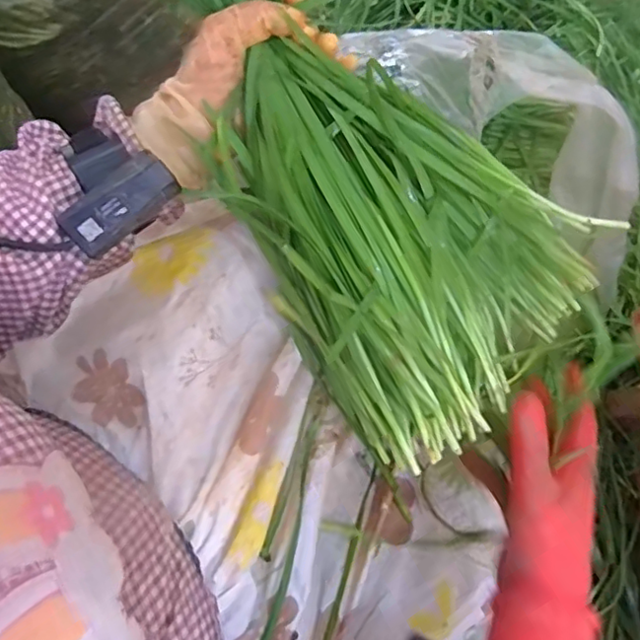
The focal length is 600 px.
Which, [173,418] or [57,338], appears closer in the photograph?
[173,418]

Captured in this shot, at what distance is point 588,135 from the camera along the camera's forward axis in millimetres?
720

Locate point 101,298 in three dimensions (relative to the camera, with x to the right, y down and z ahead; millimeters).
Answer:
(-158, -18, 440)

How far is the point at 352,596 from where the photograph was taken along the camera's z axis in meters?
0.454

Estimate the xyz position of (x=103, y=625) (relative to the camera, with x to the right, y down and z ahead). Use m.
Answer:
(-0.084, 0.117, 0.250)

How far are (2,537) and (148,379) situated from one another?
172mm

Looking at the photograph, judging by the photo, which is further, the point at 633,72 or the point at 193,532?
the point at 633,72

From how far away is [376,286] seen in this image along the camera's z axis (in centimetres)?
35.6

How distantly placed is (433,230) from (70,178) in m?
0.235

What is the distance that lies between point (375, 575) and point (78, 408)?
0.254m

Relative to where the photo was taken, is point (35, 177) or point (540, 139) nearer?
point (35, 177)

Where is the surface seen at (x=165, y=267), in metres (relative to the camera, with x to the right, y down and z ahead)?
(-0.109, -0.039, 0.427)

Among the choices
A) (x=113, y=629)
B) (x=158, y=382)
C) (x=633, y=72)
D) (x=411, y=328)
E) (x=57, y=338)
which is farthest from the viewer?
(x=633, y=72)

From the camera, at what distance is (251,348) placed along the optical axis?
0.436 metres

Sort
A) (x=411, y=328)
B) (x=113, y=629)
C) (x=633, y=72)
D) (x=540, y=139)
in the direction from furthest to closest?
(x=633, y=72)
(x=540, y=139)
(x=411, y=328)
(x=113, y=629)

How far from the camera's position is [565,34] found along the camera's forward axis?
979 mm

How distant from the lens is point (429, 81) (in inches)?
24.47

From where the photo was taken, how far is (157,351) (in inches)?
15.82

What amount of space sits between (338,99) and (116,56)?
0.613 meters

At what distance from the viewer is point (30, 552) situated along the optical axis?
0.237m

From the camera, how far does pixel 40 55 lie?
2.559 feet

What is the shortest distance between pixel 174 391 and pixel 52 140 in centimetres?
18.5

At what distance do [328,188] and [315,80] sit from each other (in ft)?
0.281
